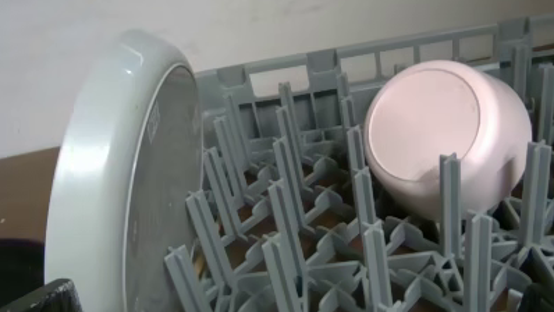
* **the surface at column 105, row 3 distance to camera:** 22.3 in.
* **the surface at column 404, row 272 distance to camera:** 12.0 in.
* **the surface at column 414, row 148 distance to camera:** 12.2 in.
